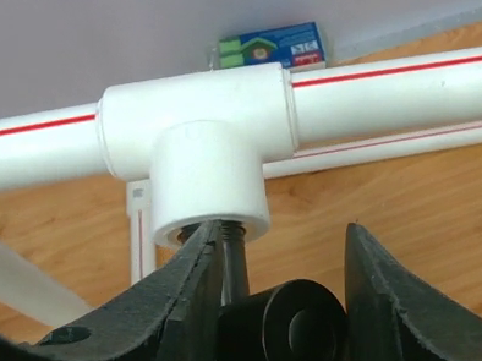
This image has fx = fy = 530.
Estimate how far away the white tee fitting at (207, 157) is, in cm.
17.5
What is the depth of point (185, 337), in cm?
8.2
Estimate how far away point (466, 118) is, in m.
0.181
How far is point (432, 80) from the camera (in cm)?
17.6
